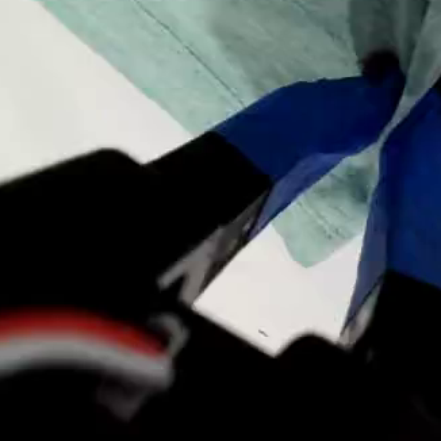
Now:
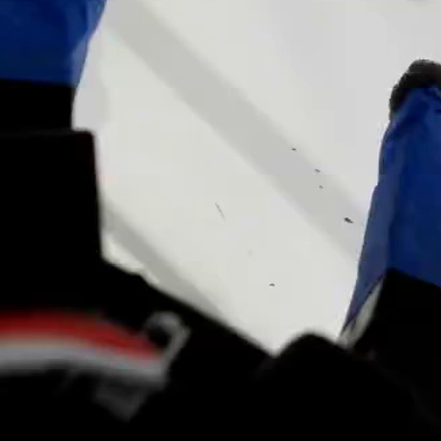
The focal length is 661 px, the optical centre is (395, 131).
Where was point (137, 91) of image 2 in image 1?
out of view
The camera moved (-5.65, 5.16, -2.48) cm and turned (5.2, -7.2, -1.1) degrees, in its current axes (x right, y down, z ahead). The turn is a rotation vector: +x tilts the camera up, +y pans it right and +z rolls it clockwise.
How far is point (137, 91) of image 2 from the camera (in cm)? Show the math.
In image 1: out of view, so can't triangulate
Estimated depth ≈ 27.1 cm
